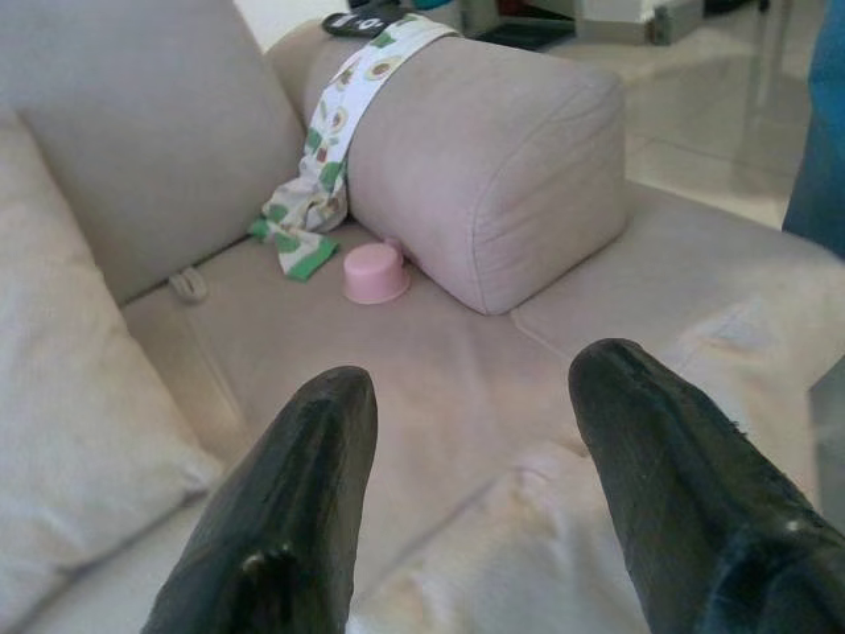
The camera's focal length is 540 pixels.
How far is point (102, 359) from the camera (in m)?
0.47
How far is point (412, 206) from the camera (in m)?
0.59
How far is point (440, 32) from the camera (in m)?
0.71
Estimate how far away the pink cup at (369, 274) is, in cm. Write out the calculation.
True span ≈ 6.7 cm
Edge pixels: (345, 278), (403, 269)
Span in the image = √((403 − 345)² + (278 − 269)²) = 59 px
Distance = focal length × true span ÷ span in the image = 540 × 6.7 ÷ 59 = 61.3 cm
